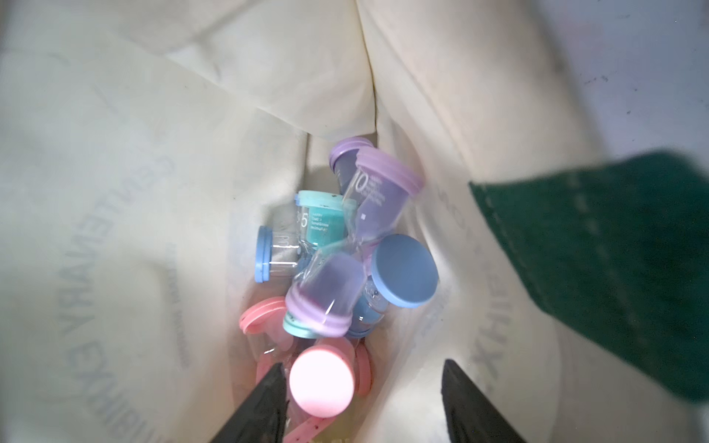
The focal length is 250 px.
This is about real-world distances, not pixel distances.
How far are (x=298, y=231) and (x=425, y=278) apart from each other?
0.374 ft

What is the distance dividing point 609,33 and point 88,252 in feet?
1.295

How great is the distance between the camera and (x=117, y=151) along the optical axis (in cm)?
12.9

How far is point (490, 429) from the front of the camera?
0.062 m

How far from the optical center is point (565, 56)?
21.1 cm

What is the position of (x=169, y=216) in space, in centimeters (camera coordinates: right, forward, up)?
(-12.6, 16.8, 0.7)

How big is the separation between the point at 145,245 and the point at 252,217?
75mm

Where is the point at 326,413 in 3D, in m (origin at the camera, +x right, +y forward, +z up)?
(-0.019, 0.161, -0.113)

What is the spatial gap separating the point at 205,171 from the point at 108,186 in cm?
5.5

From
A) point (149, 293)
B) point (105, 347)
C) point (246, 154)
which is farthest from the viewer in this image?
point (246, 154)

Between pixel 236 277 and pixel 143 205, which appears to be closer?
pixel 143 205

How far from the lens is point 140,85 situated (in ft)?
0.388

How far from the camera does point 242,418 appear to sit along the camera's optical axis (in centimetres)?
6.8

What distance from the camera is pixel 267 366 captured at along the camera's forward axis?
19.8 cm

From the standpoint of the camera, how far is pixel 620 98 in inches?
8.12

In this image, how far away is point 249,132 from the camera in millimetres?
194

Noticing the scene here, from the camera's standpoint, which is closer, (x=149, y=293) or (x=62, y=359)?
(x=62, y=359)

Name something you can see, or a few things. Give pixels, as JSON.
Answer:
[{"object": "lilac hourglass", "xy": [356, 239]}]
